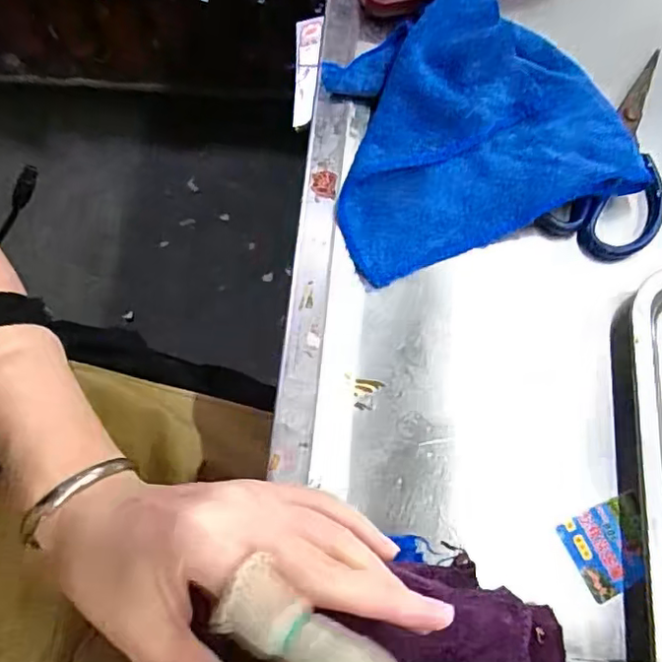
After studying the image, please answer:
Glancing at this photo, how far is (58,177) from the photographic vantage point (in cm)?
115.6

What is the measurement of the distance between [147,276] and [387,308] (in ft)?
2.860

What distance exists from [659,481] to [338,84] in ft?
1.054

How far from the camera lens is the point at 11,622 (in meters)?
0.326

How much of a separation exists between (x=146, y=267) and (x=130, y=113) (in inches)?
11.70

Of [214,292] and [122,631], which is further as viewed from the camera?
[214,292]

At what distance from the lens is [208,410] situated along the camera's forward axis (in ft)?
1.535

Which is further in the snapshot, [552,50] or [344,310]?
[552,50]

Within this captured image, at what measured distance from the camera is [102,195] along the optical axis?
117.0 centimetres

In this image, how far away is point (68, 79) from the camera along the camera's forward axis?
1.137 m

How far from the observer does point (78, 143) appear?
1168mm

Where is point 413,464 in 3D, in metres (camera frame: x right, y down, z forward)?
(0.047, 0.076, 0.328)

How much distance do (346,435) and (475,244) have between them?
0.150m

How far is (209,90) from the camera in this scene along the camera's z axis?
1.164 metres

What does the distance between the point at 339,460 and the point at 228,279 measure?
84.5cm

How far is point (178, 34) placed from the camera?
1.096 m

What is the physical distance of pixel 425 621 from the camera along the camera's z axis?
0.221m

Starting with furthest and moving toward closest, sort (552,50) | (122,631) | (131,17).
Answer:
(131,17), (552,50), (122,631)

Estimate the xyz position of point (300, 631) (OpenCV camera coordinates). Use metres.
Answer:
(-0.010, 0.106, 0.200)

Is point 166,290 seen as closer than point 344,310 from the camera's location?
No

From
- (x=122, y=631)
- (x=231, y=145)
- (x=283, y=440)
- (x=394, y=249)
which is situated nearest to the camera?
(x=122, y=631)

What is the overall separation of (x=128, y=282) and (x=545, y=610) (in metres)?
1.007

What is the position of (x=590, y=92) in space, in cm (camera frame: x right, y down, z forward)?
(18.0, -16.4, 40.8)
